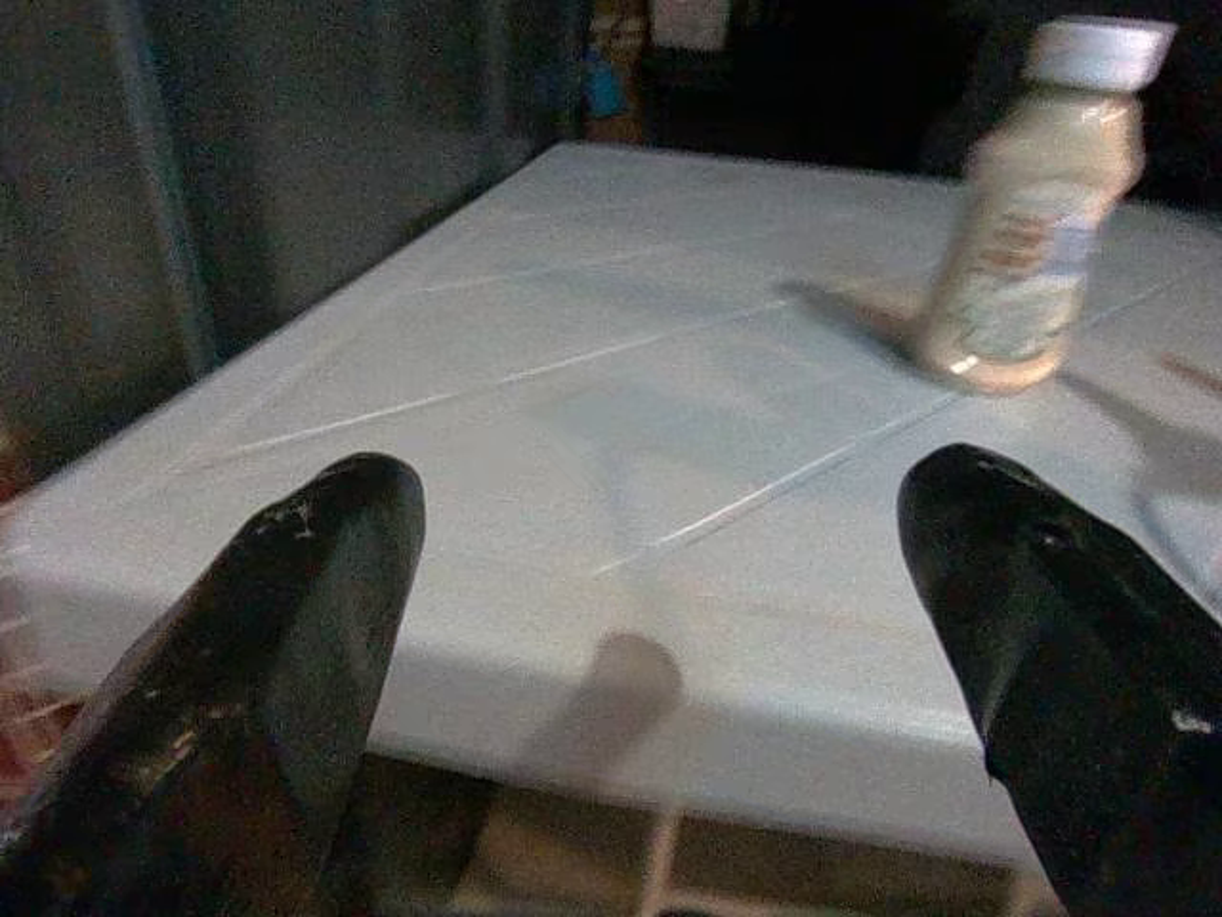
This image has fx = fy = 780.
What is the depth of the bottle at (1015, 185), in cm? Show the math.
Real size ≈ 5.1 cm
Edge pixels: (968, 166), (1103, 222)
Apparent size = sqrt((1103 - 968)^2 + (222 - 166)^2) = 146 px
Distance = focal length * real size / apparent size = 780 * 5.1 / 146 = 27.2 cm
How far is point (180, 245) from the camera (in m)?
0.299
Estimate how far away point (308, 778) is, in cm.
6.9
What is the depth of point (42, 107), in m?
0.240
